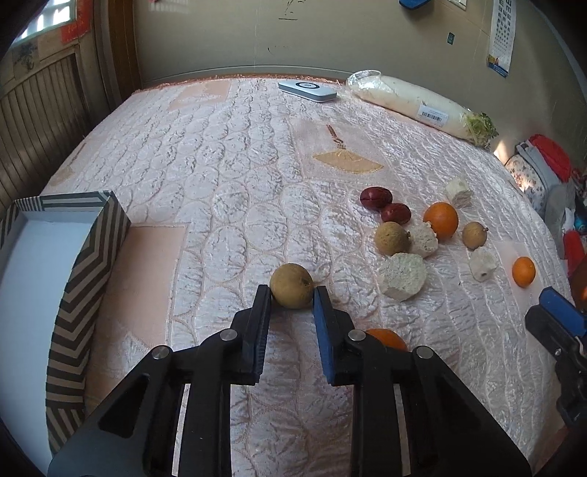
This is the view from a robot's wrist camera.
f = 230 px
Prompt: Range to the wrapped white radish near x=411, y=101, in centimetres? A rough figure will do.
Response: Roughly 30 centimetres.

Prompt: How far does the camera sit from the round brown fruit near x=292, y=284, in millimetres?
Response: The depth is 116 millimetres.

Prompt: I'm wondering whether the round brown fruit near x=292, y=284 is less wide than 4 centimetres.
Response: Yes.

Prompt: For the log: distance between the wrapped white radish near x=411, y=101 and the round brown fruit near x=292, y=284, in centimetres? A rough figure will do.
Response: That's roughly 39 centimetres.

